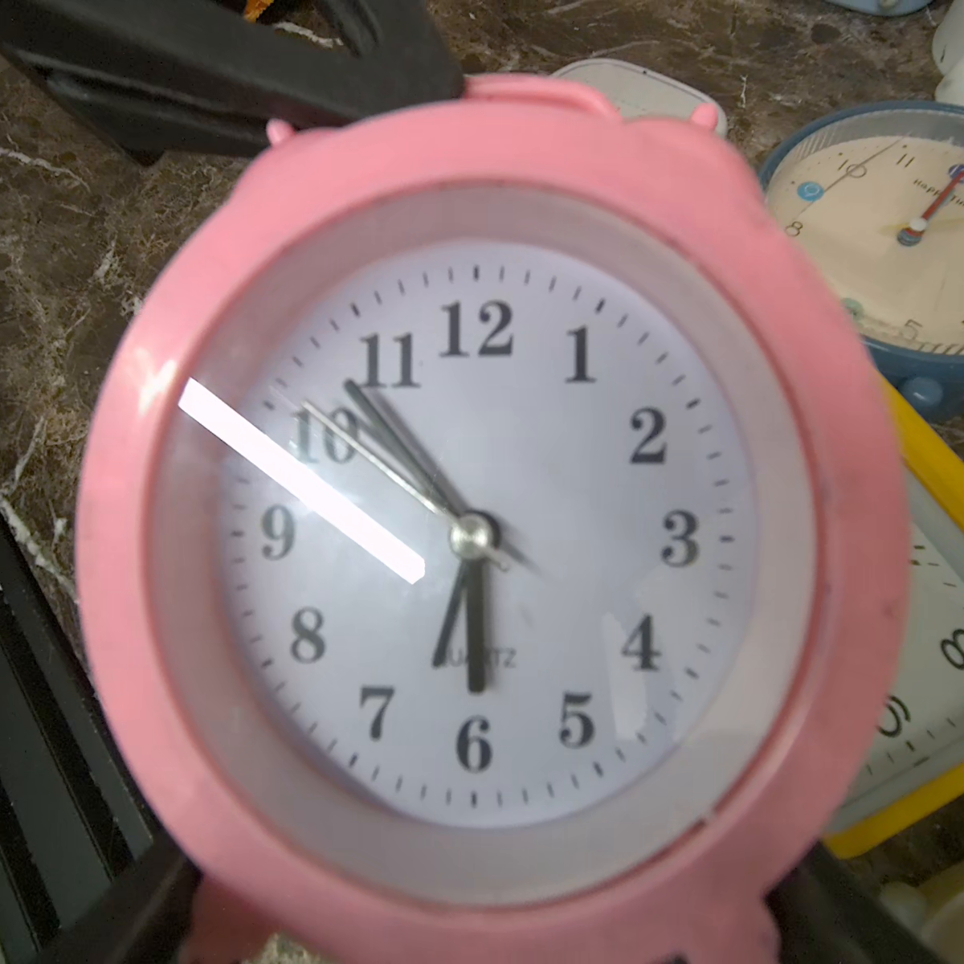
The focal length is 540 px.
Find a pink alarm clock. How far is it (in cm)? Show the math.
Position in the image: (495, 524)
Endpoints: (79, 519), (908, 519)
Apparent span = 908 − 79 = 829 px
True span ≈ 10.2 cm
Distance = focal length × true span ÷ apparent span = 540 × 10.2 ÷ 829 = 6.6 cm
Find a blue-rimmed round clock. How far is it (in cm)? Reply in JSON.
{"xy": [955, 226], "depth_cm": 20.8}
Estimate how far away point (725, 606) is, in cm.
6.9
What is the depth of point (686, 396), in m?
0.07
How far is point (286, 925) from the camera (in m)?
0.06
